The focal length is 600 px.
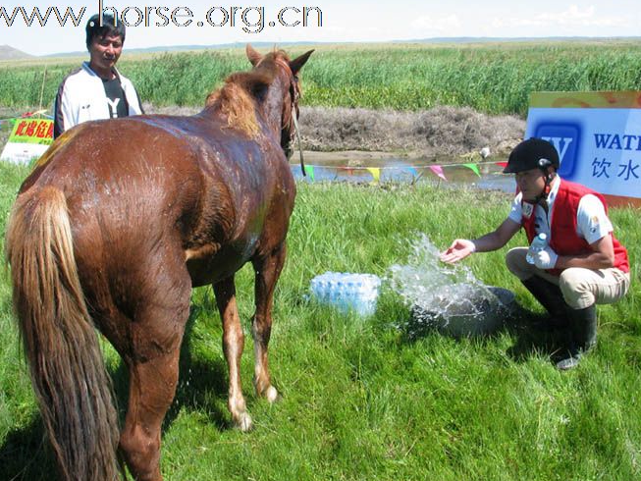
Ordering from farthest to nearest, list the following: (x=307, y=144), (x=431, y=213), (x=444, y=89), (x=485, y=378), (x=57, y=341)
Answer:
(x=444, y=89) > (x=307, y=144) > (x=431, y=213) > (x=485, y=378) > (x=57, y=341)

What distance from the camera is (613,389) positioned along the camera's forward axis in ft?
11.0

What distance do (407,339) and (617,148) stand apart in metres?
4.37

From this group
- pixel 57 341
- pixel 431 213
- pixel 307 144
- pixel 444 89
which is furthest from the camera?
pixel 444 89

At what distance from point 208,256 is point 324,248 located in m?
2.90

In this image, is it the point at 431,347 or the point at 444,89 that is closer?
the point at 431,347

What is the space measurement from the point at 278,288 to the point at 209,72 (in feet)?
69.7

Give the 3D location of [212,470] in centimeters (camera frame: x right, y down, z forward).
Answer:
(-55, 118, 306)

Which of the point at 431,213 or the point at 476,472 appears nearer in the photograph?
the point at 476,472

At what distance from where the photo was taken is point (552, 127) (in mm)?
7575

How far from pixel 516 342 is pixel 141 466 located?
8.45 feet

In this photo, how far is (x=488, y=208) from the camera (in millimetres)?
6929

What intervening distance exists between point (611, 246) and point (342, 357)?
1797 mm

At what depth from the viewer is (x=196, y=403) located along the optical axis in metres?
3.68

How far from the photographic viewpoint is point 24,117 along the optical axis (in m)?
13.3

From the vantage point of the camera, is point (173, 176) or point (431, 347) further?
point (431, 347)

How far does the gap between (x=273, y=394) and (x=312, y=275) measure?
165 centimetres

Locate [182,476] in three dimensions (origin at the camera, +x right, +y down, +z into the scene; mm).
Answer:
(-693, 1183, 2994)

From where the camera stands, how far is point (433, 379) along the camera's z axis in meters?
3.62

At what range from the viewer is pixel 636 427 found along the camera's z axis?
3052 millimetres

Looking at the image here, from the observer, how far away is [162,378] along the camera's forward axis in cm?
243

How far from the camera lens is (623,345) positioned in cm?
382

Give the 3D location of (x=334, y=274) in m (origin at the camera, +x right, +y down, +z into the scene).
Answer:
(0.11, 0.28, 4.92)
